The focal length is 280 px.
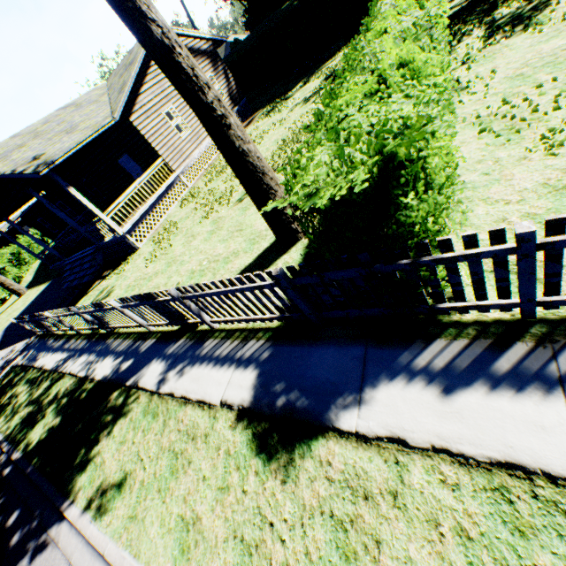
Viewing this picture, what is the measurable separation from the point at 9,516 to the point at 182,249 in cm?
768

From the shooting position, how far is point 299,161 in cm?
337

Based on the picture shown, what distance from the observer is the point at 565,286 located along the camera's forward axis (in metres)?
3.00

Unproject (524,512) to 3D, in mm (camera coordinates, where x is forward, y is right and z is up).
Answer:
(2105, 1800, -1707)

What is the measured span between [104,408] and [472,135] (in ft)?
30.7

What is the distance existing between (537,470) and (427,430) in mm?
797

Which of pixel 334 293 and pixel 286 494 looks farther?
pixel 334 293

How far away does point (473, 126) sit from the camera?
18.5ft

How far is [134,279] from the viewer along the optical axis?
36.3 ft

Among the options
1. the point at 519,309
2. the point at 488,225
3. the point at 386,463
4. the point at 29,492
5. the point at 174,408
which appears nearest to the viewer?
the point at 386,463

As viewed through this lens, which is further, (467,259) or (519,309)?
(519,309)

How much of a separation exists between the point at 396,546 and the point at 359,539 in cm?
32

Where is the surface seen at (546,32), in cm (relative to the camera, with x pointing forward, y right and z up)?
(646, 600, 572)

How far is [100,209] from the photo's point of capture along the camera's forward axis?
2072 cm

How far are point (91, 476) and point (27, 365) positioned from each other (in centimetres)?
890

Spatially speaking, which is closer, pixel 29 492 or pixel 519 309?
pixel 519 309

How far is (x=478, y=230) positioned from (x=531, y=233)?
203 cm

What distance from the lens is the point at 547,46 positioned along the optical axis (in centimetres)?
605

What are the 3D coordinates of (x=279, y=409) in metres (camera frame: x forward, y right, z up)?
(3.80, -0.05, -1.69)

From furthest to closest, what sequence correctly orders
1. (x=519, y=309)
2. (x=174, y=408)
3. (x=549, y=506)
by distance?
(x=174, y=408)
(x=519, y=309)
(x=549, y=506)

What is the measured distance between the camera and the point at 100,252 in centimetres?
1479

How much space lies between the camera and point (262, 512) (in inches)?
121

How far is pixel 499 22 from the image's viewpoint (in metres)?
8.16
